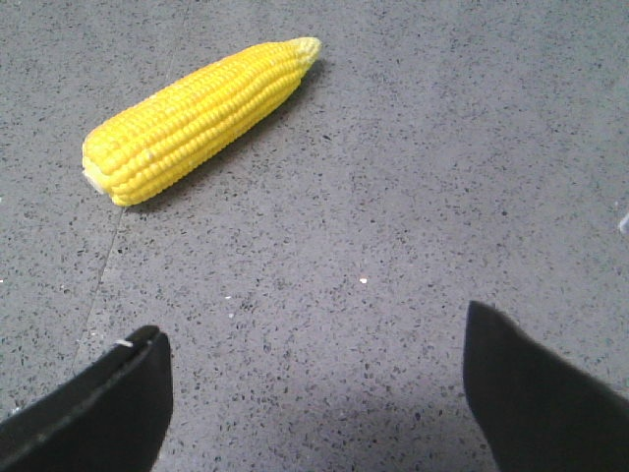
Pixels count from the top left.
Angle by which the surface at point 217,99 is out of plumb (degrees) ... 61°
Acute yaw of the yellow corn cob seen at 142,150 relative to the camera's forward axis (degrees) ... 41°
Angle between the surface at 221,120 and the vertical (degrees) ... 27°
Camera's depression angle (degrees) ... 58°
